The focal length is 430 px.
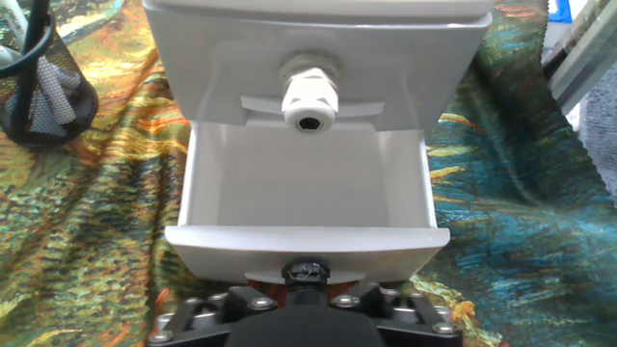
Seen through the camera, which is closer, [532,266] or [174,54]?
[174,54]

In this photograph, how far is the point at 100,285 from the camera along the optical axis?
0.306 metres

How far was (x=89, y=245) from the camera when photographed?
0.315 meters

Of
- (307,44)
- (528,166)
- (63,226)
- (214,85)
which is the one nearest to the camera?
(307,44)

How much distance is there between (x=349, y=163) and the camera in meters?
0.368

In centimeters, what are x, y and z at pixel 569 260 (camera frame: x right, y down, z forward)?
(19.0, 6.7, 32.3)

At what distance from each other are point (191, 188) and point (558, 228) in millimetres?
272

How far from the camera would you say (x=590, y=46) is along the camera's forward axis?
30.2 cm

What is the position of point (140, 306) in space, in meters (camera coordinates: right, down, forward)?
(-0.117, 0.094, 0.300)

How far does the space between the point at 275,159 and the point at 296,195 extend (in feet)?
0.117

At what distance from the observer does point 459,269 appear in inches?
13.19

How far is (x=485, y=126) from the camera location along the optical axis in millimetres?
408

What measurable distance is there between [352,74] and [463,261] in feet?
0.599

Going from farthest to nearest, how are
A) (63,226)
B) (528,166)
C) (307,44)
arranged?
(528,166) > (63,226) > (307,44)

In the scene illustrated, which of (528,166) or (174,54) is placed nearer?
(174,54)

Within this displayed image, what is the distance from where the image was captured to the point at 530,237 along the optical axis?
33.2 cm

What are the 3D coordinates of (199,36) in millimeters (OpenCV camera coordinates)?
(-57, -67, 220)

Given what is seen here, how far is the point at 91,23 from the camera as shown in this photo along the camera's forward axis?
1.354 ft

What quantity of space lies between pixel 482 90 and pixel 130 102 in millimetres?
320

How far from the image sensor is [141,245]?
1.052 ft

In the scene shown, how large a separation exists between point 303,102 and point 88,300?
0.212m

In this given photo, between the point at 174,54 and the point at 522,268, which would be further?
the point at 522,268

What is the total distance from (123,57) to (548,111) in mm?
369
